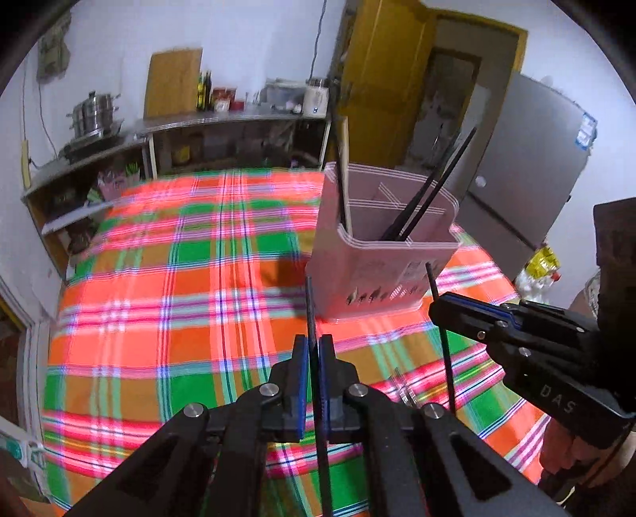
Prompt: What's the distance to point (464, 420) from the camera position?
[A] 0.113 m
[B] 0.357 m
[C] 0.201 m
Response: C

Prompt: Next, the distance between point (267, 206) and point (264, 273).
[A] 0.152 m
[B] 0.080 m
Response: A

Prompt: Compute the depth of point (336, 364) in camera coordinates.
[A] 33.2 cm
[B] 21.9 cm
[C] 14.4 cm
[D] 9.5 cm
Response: D

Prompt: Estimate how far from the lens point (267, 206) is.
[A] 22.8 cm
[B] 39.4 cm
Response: B

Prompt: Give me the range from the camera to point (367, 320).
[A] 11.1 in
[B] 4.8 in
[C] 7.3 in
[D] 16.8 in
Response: A

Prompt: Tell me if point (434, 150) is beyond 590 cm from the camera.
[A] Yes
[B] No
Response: B

